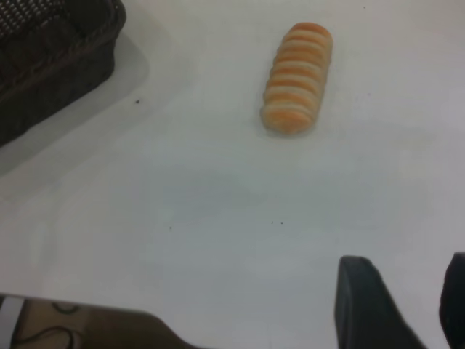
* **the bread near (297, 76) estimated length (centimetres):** 13.4
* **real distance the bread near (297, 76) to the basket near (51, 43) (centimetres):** 29.2
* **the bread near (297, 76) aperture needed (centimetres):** 6.2
